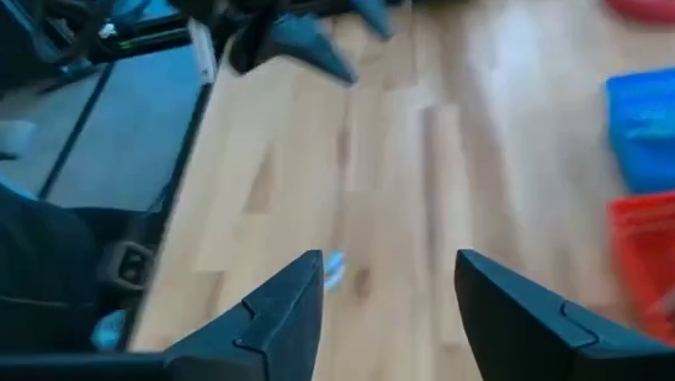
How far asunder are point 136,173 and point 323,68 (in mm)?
1803

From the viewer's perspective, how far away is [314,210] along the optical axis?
1.508 feet

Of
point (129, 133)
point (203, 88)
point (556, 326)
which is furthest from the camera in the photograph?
point (129, 133)

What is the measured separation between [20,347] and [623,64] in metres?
0.73

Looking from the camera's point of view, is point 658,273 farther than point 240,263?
No

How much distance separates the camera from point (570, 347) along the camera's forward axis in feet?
0.19

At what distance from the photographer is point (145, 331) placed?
441mm

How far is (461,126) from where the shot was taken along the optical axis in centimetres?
46.2

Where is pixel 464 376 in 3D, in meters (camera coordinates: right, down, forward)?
(0.107, 0.156, 0.328)

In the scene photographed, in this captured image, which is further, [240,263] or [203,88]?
[203,88]

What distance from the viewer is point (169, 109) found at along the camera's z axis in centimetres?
205.9

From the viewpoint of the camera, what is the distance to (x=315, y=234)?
1.451 ft

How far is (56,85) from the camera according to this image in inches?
98.71

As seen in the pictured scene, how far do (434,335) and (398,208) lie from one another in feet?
0.45

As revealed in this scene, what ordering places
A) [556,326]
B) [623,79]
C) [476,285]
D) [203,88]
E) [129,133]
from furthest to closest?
[129,133], [203,88], [623,79], [476,285], [556,326]

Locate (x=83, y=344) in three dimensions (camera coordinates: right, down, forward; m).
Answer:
(-0.295, 0.179, 0.473)

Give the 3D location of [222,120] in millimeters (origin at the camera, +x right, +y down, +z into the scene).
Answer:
(-165, -101, 587)

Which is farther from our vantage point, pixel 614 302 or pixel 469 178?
pixel 469 178

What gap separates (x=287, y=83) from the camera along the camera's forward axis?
0.59 metres

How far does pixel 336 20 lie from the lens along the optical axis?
0.64 metres

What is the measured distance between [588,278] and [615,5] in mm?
361

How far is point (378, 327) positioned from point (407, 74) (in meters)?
0.33

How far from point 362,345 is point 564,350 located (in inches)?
12.97
